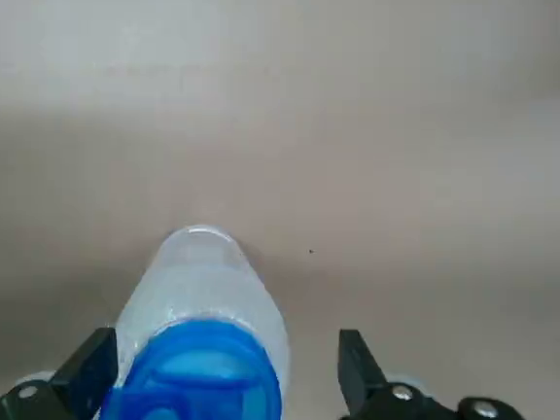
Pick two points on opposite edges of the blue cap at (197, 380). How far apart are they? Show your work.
Actual size: about 5.6 cm
Opposite edges: (126, 380), (277, 380)
Apparent size = 277 - 126 = 151 px
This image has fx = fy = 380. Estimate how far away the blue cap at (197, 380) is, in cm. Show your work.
Distance = focal length * actual size / apparent size = 380 * 5.6 / 151 = 14.1 cm
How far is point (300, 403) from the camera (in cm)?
40.1
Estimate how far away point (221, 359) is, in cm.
13.8
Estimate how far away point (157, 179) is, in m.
0.371
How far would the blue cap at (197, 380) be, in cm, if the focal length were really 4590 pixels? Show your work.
Distance = focal length * actual size / apparent size = 4590 * 5.6 / 151 = 170.2 cm
